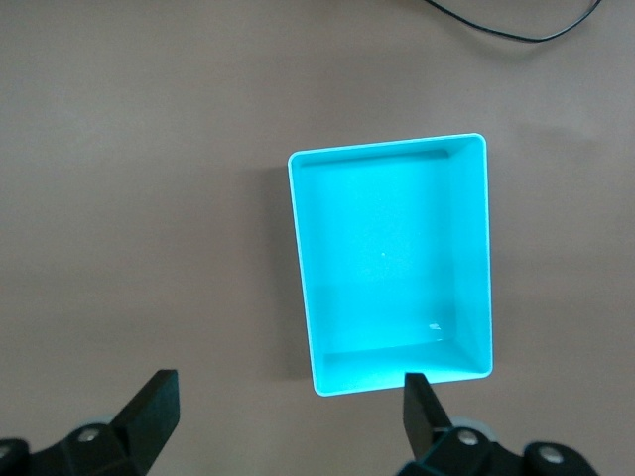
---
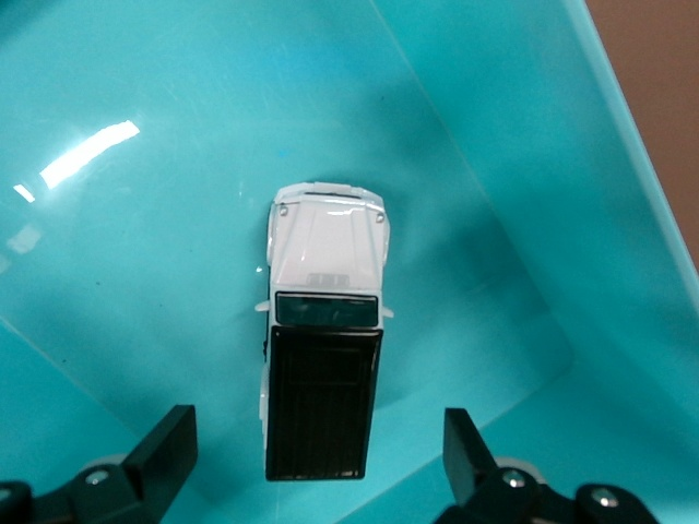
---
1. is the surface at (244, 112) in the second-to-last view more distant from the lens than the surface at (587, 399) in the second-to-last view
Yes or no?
No.
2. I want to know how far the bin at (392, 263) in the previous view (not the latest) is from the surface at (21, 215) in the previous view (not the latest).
22 inches.
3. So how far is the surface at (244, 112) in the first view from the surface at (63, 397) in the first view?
21 inches.
